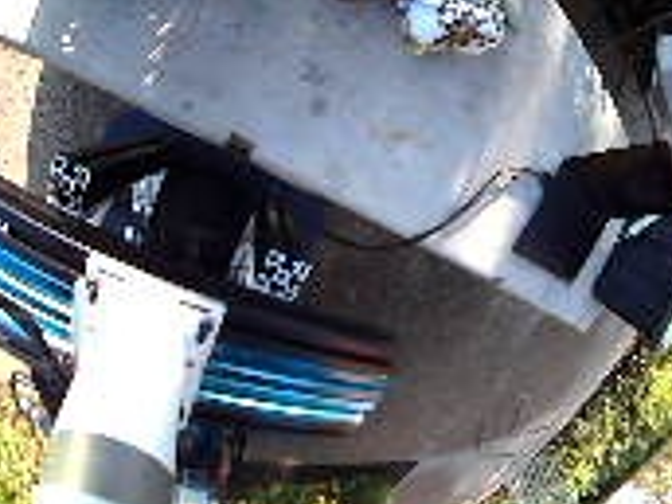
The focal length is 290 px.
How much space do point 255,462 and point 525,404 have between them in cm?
218.8

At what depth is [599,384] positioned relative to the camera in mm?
2815

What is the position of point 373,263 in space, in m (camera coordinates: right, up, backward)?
(0.139, -0.047, -1.112)

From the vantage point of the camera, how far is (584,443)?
8.814 feet

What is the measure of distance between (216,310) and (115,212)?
46.4cm

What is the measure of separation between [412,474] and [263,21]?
9.171 ft

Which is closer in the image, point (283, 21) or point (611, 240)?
point (283, 21)

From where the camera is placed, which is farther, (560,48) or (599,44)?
(599,44)

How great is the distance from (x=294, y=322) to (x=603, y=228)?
90.5cm

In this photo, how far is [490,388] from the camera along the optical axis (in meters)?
1.737

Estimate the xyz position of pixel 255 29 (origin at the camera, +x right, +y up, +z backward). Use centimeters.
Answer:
(-11.4, 28.4, -31.9)

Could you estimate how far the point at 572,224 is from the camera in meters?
0.594

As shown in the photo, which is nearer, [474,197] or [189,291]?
[189,291]

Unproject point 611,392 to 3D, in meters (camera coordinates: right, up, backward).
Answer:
(3.617, -2.000, -2.654)

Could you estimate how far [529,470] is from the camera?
2.767m

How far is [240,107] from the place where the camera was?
36.3cm

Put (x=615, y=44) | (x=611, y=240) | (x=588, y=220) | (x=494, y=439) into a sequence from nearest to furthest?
(x=588, y=220)
(x=611, y=240)
(x=615, y=44)
(x=494, y=439)

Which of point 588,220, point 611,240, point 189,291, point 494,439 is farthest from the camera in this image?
point 494,439

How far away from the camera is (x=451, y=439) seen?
1901 millimetres

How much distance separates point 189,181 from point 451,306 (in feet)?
3.931

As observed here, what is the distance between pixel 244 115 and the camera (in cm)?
36.9

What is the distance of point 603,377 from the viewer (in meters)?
2.666

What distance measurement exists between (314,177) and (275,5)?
0.811 ft
